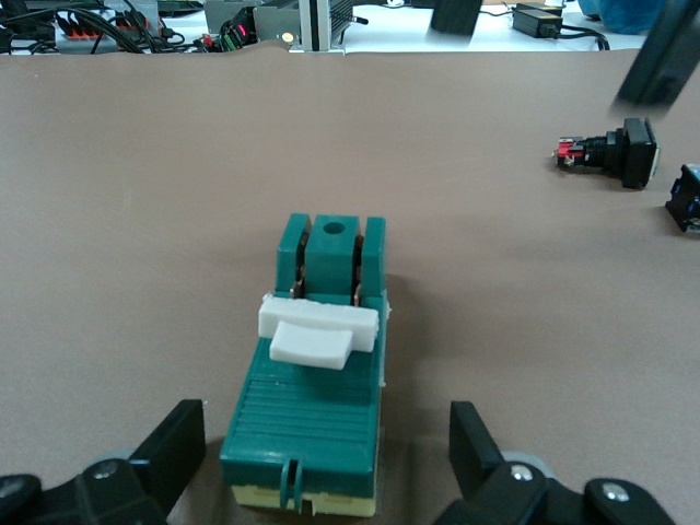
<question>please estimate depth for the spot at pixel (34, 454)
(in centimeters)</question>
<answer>approximately 14.9cm</answer>
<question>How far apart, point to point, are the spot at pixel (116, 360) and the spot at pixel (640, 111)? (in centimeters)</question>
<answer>approximately 25.7cm</answer>
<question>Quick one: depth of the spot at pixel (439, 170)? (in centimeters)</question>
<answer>approximately 32.1cm</answer>
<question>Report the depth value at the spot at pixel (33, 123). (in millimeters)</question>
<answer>approximately 411mm</answer>
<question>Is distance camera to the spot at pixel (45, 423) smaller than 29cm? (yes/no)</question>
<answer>yes</answer>
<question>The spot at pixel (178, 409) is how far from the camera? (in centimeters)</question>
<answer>approximately 14.2cm</answer>
